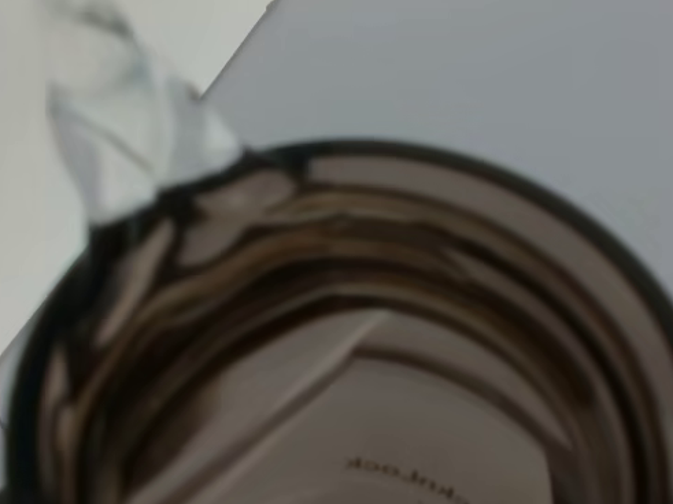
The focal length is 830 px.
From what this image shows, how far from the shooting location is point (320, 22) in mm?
315

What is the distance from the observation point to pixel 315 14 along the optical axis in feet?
1.035

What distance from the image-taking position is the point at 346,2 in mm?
314

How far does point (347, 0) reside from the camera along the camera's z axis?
314mm

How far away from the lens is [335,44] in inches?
12.41

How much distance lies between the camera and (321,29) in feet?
1.035
